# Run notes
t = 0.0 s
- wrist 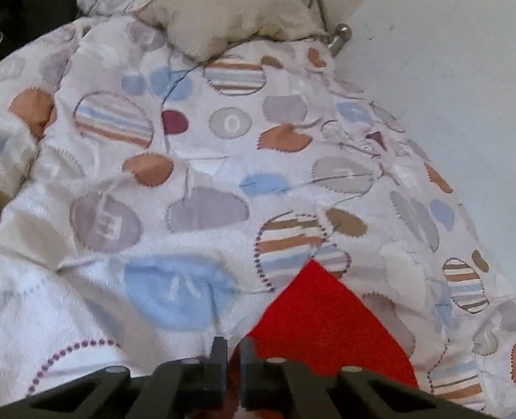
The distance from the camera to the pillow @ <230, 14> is 43.5 centimeters.
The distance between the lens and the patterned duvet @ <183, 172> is 30.4 centimeters.
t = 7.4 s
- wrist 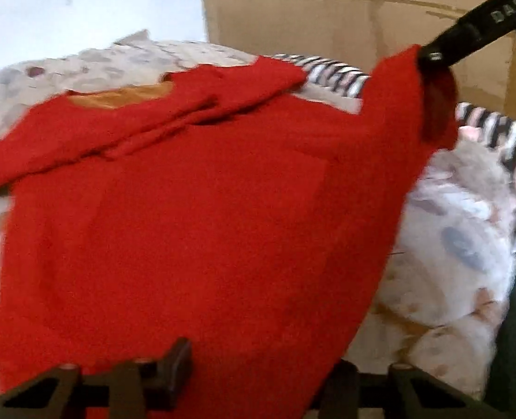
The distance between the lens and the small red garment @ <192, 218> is 21.7 centimeters.
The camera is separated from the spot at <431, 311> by 16.0 centimeters.
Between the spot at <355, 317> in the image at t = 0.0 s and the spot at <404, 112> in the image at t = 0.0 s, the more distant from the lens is the spot at <404, 112> in the image at t = 0.0 s.
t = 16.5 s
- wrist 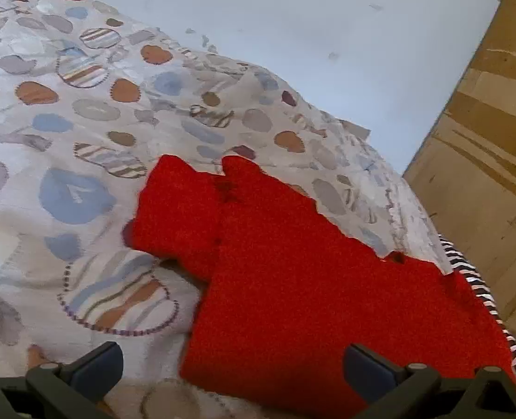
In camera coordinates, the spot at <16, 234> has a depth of 19.3 centimeters.
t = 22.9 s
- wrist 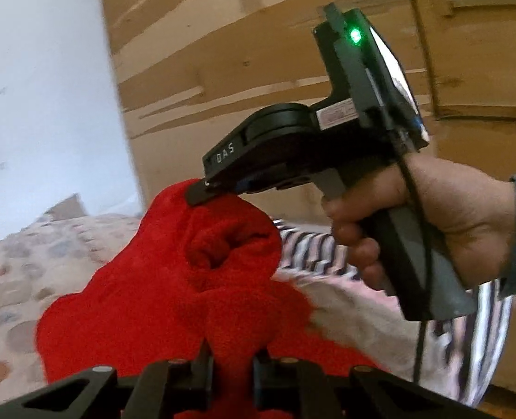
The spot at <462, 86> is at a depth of 56.4 centimeters.
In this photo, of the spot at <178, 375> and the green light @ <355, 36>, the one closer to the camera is the spot at <178, 375>.
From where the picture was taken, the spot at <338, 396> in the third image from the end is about 7.5 centimeters away.
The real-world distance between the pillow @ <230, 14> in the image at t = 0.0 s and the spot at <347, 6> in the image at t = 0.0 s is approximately 124.2 centimeters.
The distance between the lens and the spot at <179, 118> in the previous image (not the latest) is 50.2 centimeters.
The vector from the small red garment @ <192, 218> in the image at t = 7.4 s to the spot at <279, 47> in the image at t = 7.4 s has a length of 112.5 centimeters.
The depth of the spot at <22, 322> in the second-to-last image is 15.3 centimeters.
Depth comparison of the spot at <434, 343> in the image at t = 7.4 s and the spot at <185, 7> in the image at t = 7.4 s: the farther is the spot at <185, 7> in the image at t = 7.4 s.
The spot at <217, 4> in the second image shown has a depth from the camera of 132.1 centimeters.
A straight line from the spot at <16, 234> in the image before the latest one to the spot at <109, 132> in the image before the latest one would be 21.6 centimeters long.
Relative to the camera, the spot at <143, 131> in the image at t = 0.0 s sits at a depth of 32.6 centimeters.
